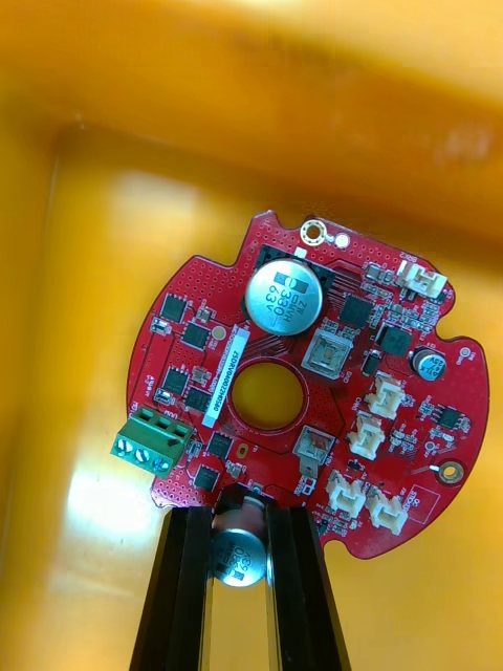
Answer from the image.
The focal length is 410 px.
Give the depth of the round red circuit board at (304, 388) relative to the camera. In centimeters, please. 10.9 cm
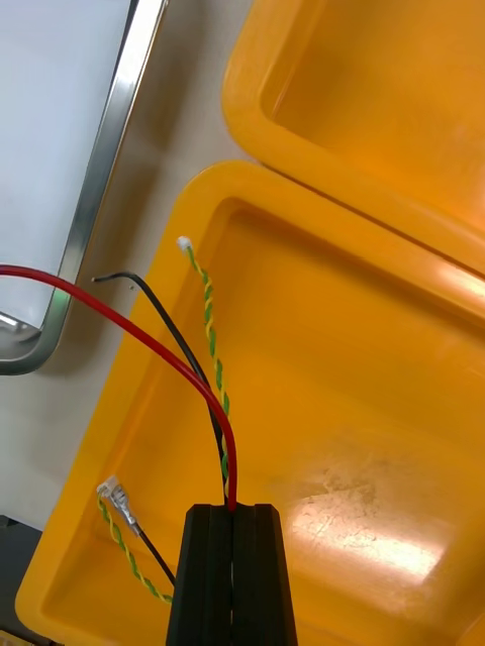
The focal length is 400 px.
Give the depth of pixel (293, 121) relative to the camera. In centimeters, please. 21.6 cm
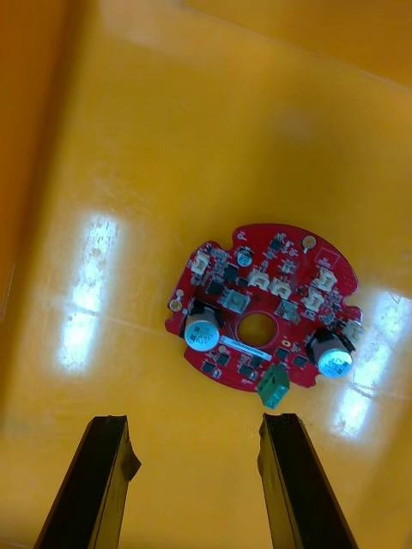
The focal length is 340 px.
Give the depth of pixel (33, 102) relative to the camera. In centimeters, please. 14.2 cm
